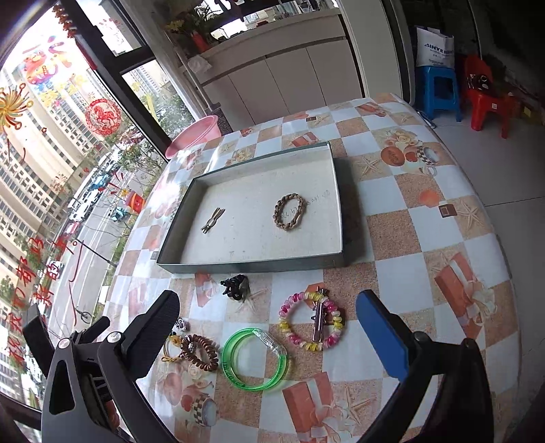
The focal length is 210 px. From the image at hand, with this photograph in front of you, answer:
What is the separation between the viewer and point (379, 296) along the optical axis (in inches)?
7.72

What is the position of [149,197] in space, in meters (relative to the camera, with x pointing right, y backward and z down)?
(-0.339, -0.531, -0.101)

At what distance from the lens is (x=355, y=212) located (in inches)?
10.49

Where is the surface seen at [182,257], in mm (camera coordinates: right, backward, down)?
(-150, -351, 44)

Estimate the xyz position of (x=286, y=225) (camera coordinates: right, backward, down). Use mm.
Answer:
(27, -285, -10)

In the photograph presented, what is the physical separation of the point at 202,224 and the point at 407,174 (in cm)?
36.1

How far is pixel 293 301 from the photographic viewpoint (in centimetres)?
22.4

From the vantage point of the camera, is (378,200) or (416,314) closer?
(416,314)

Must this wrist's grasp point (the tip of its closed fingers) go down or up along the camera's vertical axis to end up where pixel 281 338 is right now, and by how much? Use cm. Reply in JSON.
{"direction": "down", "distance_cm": 8.3}

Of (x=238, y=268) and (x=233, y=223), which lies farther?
(x=233, y=223)

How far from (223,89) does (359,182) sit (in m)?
1.44

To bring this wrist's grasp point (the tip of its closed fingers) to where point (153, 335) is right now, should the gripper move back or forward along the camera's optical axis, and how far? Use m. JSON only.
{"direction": "back", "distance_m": 0.053}

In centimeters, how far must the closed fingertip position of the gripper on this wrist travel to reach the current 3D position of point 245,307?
14.1

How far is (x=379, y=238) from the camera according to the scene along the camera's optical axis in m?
0.23

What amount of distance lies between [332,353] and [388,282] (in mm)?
98

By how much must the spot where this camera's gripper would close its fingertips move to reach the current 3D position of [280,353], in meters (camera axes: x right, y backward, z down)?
(0.014, -0.070, 0.094)

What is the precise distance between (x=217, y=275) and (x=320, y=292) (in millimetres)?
155

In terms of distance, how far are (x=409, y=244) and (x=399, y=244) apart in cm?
1.3

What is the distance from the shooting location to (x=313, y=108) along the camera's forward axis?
1.34 meters

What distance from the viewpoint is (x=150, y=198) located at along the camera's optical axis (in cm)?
52.8

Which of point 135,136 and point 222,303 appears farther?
point 135,136

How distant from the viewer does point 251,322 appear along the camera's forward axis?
0.24 meters

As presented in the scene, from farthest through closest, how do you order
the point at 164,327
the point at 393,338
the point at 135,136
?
the point at 135,136 > the point at 164,327 > the point at 393,338

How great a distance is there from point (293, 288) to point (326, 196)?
0.14 m

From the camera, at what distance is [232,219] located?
1.146 ft

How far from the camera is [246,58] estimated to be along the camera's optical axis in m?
1.04

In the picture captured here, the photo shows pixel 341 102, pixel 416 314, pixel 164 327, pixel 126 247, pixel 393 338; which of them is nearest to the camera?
pixel 393 338
